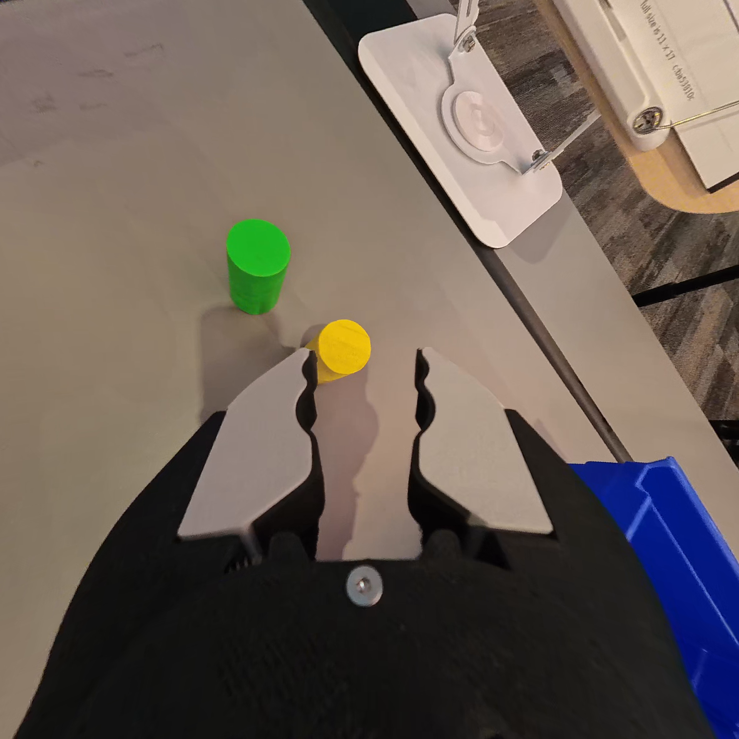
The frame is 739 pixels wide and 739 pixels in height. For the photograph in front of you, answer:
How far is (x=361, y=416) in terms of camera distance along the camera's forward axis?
0.228m

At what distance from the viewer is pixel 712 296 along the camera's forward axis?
204.9 centimetres

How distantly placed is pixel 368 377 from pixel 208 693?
0.199 meters

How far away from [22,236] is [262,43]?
223 millimetres

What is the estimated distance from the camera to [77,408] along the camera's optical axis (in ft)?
0.549

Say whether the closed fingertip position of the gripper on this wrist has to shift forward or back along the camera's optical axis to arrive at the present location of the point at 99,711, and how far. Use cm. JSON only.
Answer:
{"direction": "back", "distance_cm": 10.7}

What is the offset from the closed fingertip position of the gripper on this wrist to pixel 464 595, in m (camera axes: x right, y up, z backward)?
(0.016, -0.042, 0.096)

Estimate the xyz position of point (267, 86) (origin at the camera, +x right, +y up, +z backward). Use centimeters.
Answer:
(-7.8, 21.8, -23.8)

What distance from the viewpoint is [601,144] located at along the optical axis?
1.818m

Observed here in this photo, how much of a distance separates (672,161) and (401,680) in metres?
0.275

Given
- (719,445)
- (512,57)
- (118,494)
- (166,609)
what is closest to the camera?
(166,609)

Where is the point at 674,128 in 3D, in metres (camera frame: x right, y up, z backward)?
(0.171, 0.135, -0.174)

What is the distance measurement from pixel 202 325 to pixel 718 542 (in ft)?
1.181

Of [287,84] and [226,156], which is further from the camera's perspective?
[287,84]

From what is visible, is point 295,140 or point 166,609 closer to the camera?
point 166,609

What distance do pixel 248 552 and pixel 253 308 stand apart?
0.534 feet

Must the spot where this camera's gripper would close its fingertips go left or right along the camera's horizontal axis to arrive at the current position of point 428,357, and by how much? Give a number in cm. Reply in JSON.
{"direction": "right", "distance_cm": 2.5}

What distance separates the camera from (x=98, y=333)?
17.6 cm

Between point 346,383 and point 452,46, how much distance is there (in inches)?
14.50

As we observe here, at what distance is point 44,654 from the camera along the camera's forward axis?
149mm

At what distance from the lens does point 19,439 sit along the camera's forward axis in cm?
15.7

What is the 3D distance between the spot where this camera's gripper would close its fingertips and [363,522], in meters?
0.135

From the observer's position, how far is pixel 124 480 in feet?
0.559

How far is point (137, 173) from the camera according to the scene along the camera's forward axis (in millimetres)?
195

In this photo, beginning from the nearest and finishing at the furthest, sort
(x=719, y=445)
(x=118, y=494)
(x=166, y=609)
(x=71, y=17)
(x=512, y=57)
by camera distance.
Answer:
(x=166, y=609)
(x=118, y=494)
(x=71, y=17)
(x=719, y=445)
(x=512, y=57)

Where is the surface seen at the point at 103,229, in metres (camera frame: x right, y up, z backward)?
(-0.158, 0.083, -0.184)

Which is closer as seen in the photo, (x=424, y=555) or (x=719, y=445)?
(x=424, y=555)
